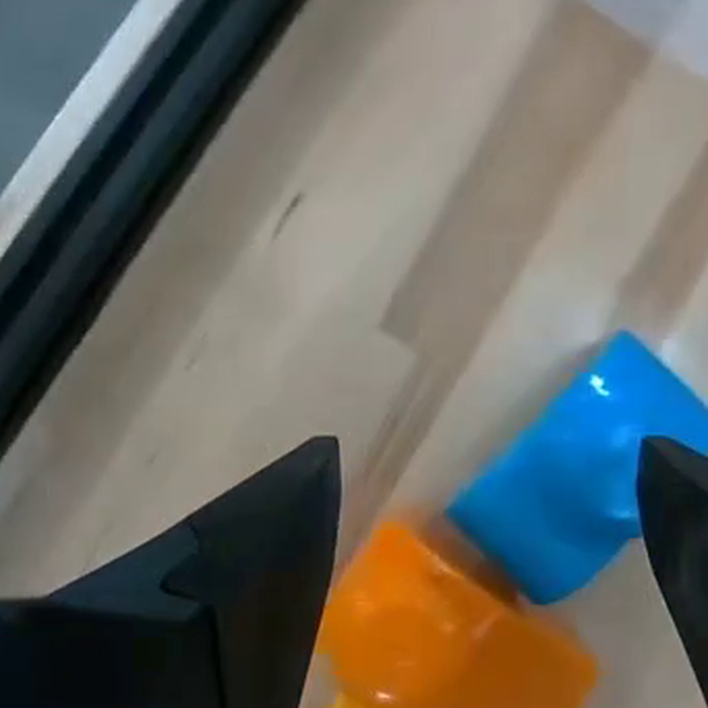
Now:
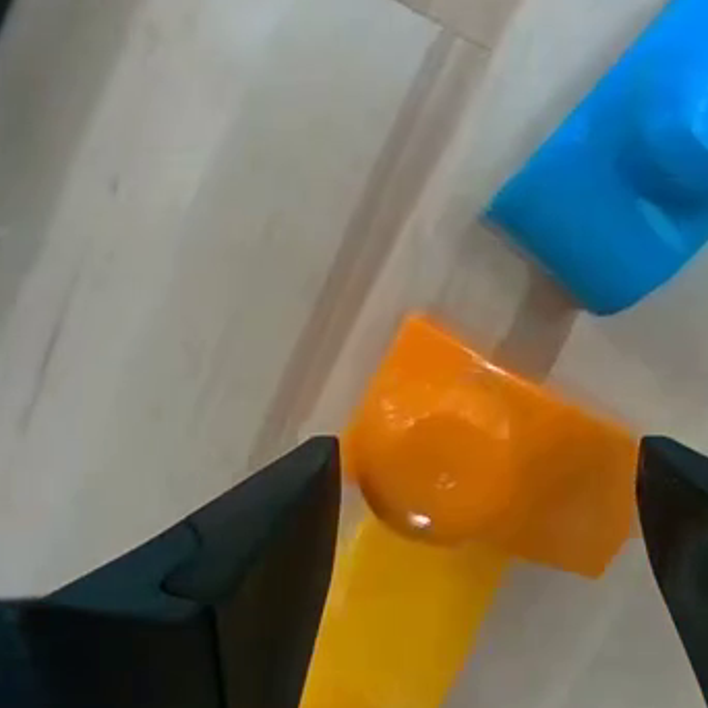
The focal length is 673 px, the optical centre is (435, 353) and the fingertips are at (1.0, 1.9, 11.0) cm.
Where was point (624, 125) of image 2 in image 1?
[546, 469]
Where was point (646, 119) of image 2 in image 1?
[565, 461]
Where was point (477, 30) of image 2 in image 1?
[447, 359]
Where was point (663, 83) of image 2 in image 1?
[581, 435]
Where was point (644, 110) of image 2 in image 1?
[565, 454]
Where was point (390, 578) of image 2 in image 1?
out of view
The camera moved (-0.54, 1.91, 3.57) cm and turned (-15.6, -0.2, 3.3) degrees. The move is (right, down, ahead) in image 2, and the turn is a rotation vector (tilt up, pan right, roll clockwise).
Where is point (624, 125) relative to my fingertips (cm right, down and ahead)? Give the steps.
Match in image 1: (546, 469)
Lens distortion: small
Corrected for the turn = (546, 469) rotated by (15.6, 0.2, -3.3) degrees = (549, 278)
Disparity in y = 278 - 125 = 153 px
Pixels from centre = 278 - 353 = -75 px
Depth = (focal length · move down - pixels from centre · move ahead) / disparity = (673 · 1.91 - (-75) · 3.57) / 153 = (1285.43 - (-267.75)) / 153 = 1553.18 / 153 = 10.2 cm
Right of the camera = (x - centre x) · depth / focal length = (624 - 435) · 10.2 / 673 = 2.9 cm
Down from the camera = (y - centre y) · depth / focal length = (125 - 353) · 10.2 / 673 = -3.5 cm
From the fingertips = (right, down, depth) - fingertips = (2.9, -3.5, 10.2) - (1.0, 1.9, 11.0) = (1.9, -5.4, -0.8) cm
If I closed now, would that point be between the fingertips? no
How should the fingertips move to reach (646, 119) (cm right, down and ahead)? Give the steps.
Match in image 1: (565, 461)
Lens distortion: small
Corrected for the turn = (565, 461) rotated by (15.6, 0.2, -3.3) degrees = (568, 269)
Disparity in y = 269 - 119 = 150 px
Pixels from centre = 269 - 353 = -84 px
Depth = (focal length · move down - pixels from centre · move ahead) / disparity = (673 · 1.91 - (-84) · 3.57) / 150 = (1285.43 - (-299.88)) / 150 = 1585.31 / 150 = 10.6 cm
Right of the camera = (x - centre x) · depth / focal length = (646 - 435) · 10.6 / 673 = 3.3 cm
Down from the camera = (y - centre y) · depth / focal length = (119 - 353) · 10.6 / 673 = -3.7 cm
From the fingertips = (right, down, depth) - fingertips = (3.3, -3.7, 10.6) - (1.0, 1.9, 11.0) = (2.3, -5.6, -0.4) cm
If I closed now, would that point be between the fingertips? no
